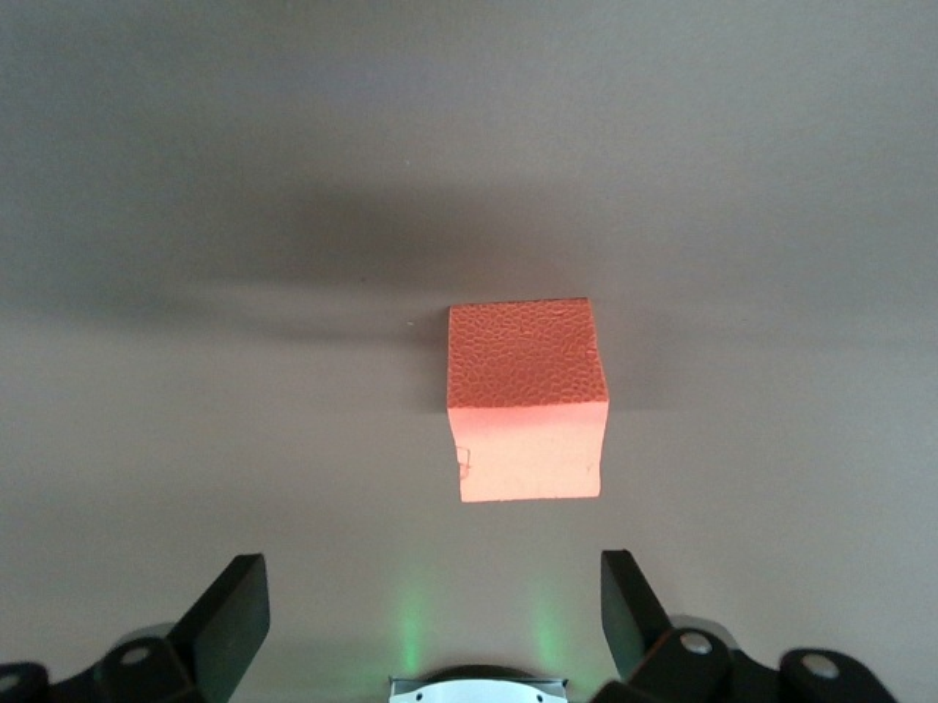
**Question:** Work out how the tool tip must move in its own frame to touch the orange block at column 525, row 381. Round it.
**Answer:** right by 1 inch, up by 2 inches, forward by 2 inches

